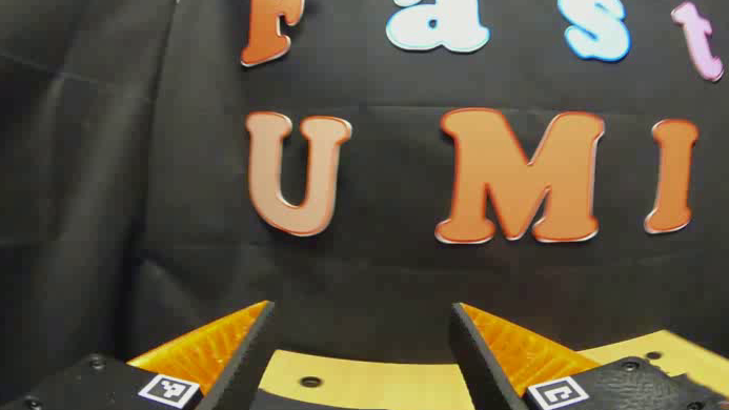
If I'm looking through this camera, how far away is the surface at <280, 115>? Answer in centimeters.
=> 85.6cm
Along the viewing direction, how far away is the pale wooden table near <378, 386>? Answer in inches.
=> 29.7in
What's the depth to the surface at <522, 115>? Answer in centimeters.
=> 69.1cm
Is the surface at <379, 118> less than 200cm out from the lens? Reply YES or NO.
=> YES
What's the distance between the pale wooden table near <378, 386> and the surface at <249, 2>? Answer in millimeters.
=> 1324mm
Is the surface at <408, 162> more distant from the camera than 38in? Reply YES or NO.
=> NO
